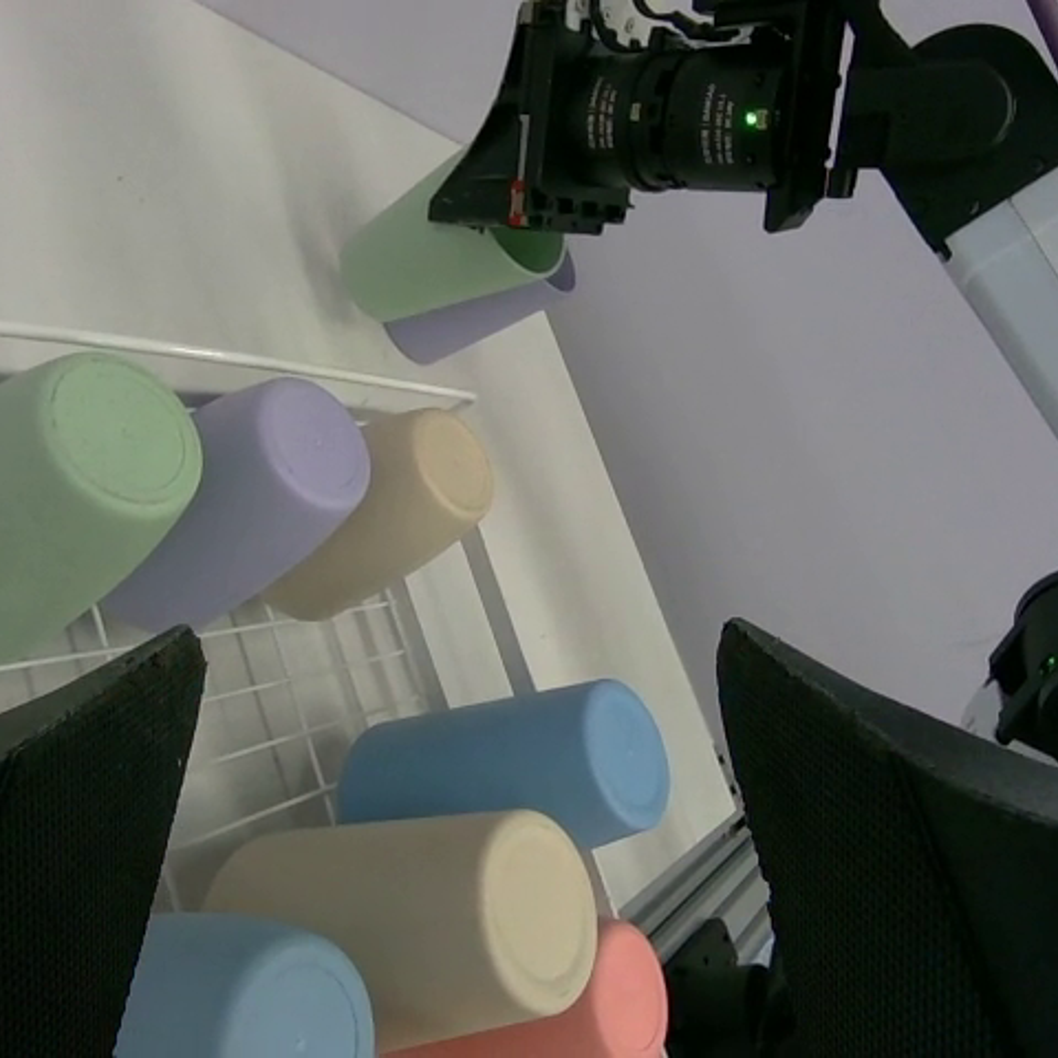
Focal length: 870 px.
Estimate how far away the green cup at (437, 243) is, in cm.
51.0
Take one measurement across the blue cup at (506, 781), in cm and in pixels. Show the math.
Actual span ≈ 14.2 cm
Edge pixels: (341, 814), (663, 751)
Span in pixels = √((663 - 341)² + (814 - 751)²) = 328 px
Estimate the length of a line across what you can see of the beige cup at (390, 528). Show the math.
Actual span ≈ 10.6 cm
Edge pixels: (342, 609), (456, 418)
Span in pixels = √((456 - 342)² + (609 - 418)²) = 222 px
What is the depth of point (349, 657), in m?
0.487
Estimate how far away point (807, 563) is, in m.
0.816
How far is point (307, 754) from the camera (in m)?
0.439
